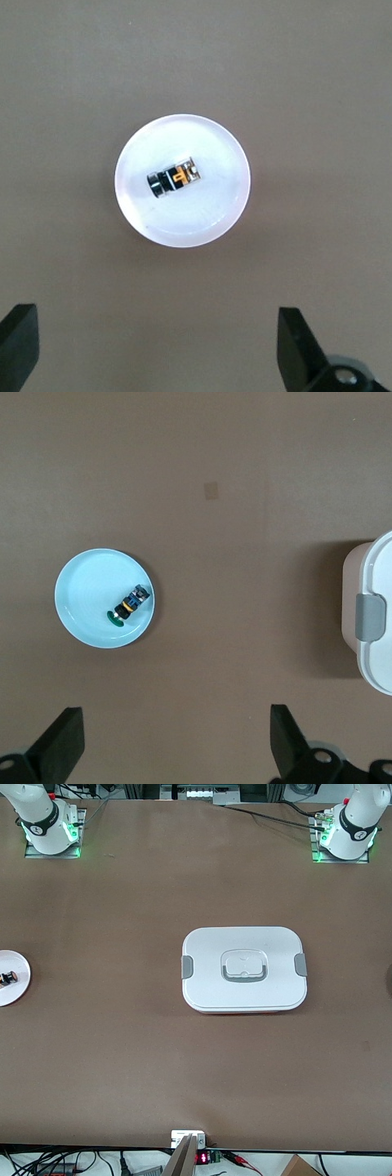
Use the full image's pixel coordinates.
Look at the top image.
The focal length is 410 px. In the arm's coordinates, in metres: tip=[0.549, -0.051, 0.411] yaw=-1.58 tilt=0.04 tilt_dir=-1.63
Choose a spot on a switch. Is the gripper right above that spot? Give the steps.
Switch: pixel (176, 179)
Spot straight below the gripper: (165, 180)
Error right in the picture ≈ 0.016 m
Error up in the picture ≈ 0.001 m
Picture right, in the arm's axes = (cos(yaw), sin(yaw)) = (cos(-1.58), sin(-1.58)) = (-0.009, -1.000)
Picture up, in the arm's axes = (-sin(yaw), cos(yaw)) = (1.000, -0.009)
Move = error right * picture right + error up * picture up = 0.016 * (-0.009, -1.000) + 0.001 * (1.000, -0.009) = (0.001, -0.016) m
Goal = tip + move = (0.549, -0.051) + (0.001, -0.016) = (0.550, -0.067) m
Length of the move = sqrt(0.001^2 + (-0.016)^2) = 0.016 m
Lined up (within 0.02 m)? 0.016 < 0.02, so yes
